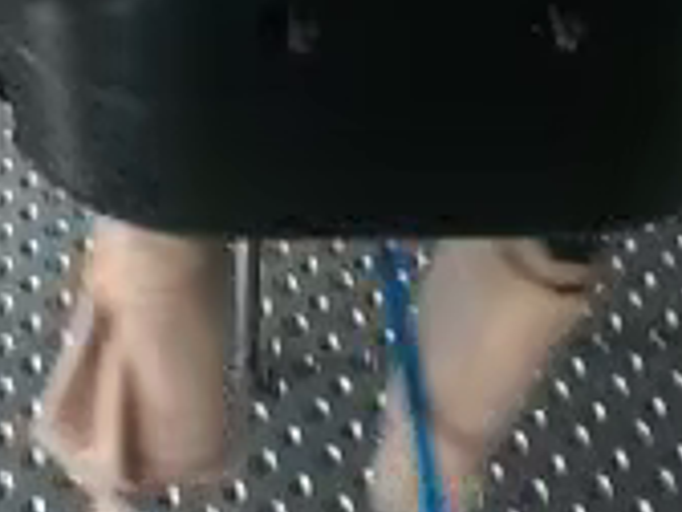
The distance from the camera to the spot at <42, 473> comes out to 36.3 cm.
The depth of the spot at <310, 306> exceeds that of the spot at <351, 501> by 6.8 cm.
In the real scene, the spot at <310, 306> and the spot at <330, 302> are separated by 0.7 cm, point to point.
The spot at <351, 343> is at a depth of 41.8 cm.
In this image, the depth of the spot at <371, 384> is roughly 40.4 cm.
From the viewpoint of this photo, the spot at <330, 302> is 43.3 cm away.
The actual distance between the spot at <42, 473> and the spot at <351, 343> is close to 11.4 cm.
